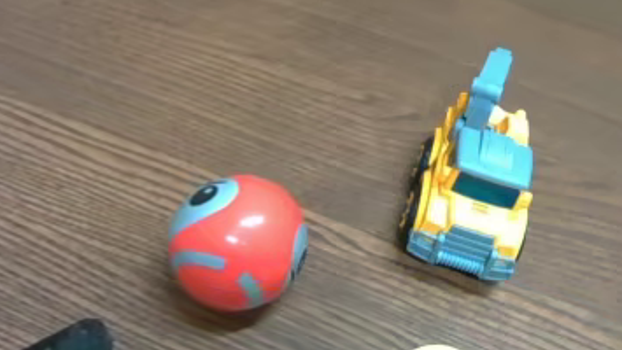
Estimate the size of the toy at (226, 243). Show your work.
Actual span ≈ 5.4 cm
Edges: (169, 243), (305, 243)
Apparent span = 305 - 169 = 136 px
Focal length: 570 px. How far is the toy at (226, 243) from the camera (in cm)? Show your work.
Depth = focal length × actual span / apparent span = 570 × 5.4 / 136 = 22.6 cm
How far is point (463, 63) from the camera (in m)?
0.47
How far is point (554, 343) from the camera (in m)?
0.29
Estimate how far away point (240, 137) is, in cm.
34.1
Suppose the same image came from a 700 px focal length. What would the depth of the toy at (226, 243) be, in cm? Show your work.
Depth = focal length × actual span / apparent span = 700 × 5.4 / 136 = 27.8 cm
